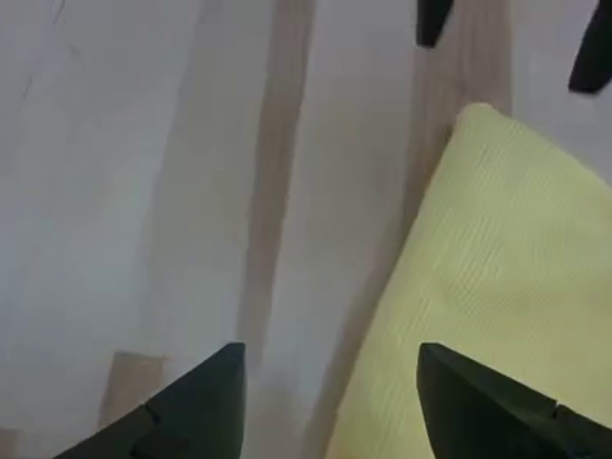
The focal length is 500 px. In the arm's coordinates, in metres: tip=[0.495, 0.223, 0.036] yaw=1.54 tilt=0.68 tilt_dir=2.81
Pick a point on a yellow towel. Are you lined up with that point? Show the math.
Yellow towel: at (599, 298)
Spot straight below the gripper: (286, 375)
Gap right in the picture ≈ 0.112 m
Gap up in the picture ≈ 0.027 m
Picture right, in the arm's axes = (cos(yaw), sin(yaw)) = (cos(1.54), sin(1.54)) = (0.031, 1.000)
Picture up, in the arm's axes = (-sin(yaw), cos(yaw)) = (-1.000, 0.031)
Move = gap right * picture right + gap up * picture up = 0.112 * (0.031, 1.000) + 0.027 * (-1.000, 0.031) = (-0.024, 0.113) m
Goal = tip + move = (0.495, 0.223) + (-0.024, 0.113) = (0.471, 0.336) m
Length of the move = sqrt((-0.024)^2 + 0.113^2) = 0.116 m
Lined up (within 0.02 m)? 0.116 >= 0.02, so no
